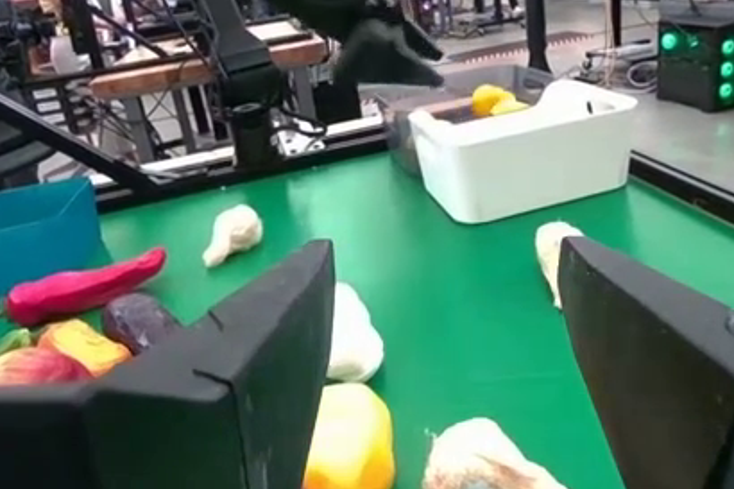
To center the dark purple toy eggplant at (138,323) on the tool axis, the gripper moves 17.4 centimeters left and 17.5 centimeters down.
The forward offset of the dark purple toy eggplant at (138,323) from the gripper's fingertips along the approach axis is 22.7 centimeters.
